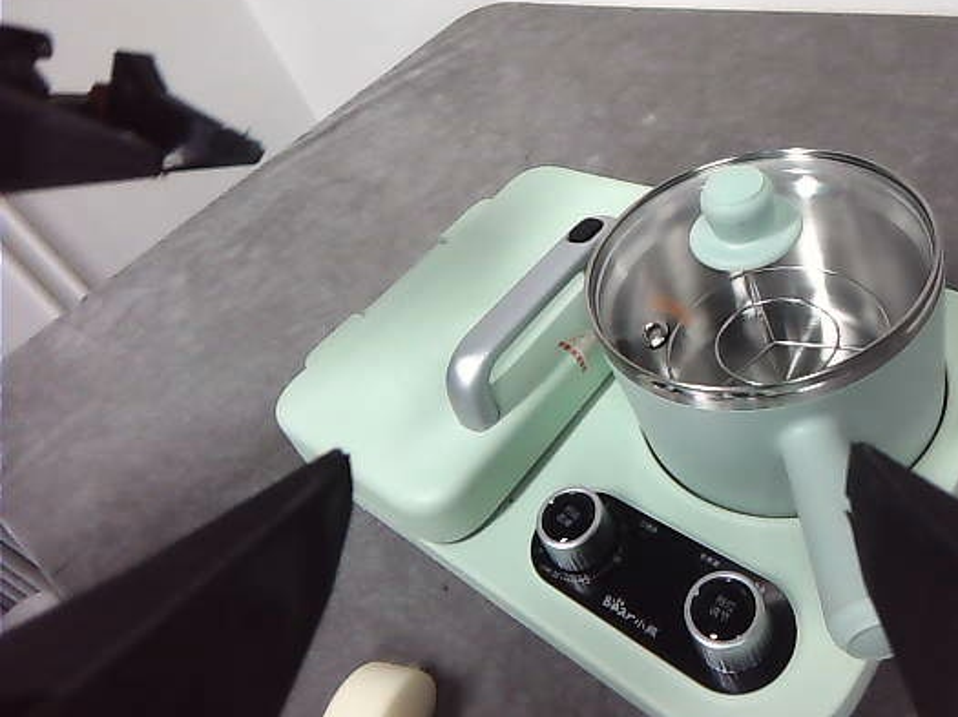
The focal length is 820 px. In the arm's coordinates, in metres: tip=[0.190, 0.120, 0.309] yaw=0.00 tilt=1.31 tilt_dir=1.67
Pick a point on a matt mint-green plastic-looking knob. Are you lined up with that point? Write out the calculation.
Matt mint-green plastic-looking knob: pixel (749, 225)
Going straight down, the gripper lands: below the image
Gap right in the image ~ 0.029 m
Gap up in the image ~ 0.201 m
Image right, in the arm's axes = (cos(yaw), sin(yaw)) = (cos(0.00), sin(0.00)) = (1.000, 0.000)
Image up, in the arm's axes = (-sin(yaw), cos(yaw)) = (0.000, 1.000)
Move = gap right * image right + gap up * image up = 0.029 * (1.000, 0.000) + 0.201 * (0.000, 1.000) = (0.029, 0.201) m
Goal = tip + move = (0.190, 0.120) + (0.029, 0.201) = (0.219, 0.321) m
Length of the move = sqrt(0.029**2 + 0.201**2) = 0.203 m
Lined up (within 0.02 m)? 0.203 >= 0.02, so no
